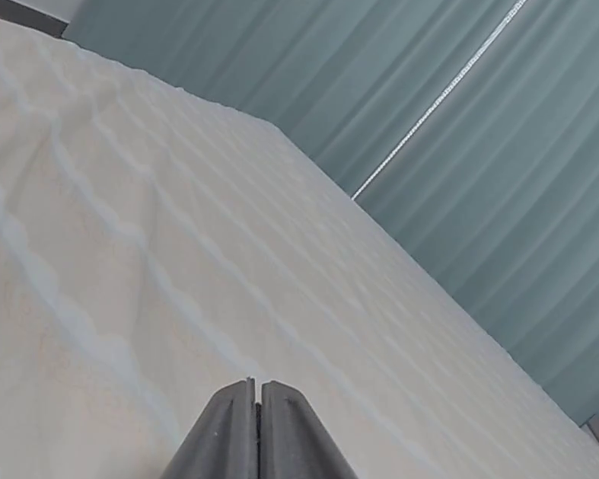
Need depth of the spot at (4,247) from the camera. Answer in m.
0.151 meters
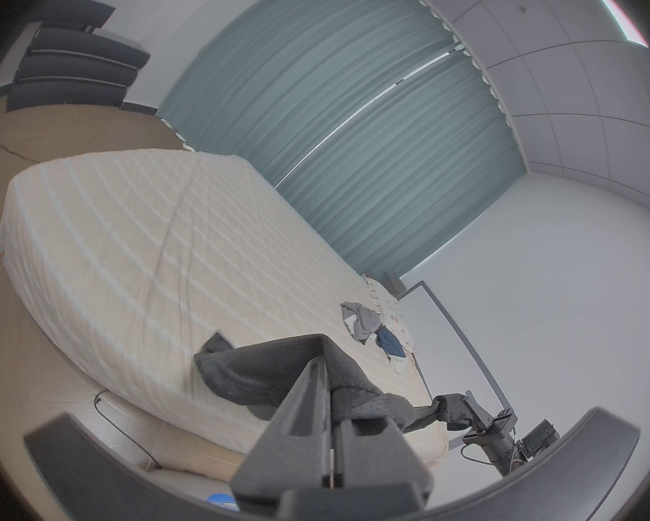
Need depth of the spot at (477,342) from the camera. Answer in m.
1.060 meters
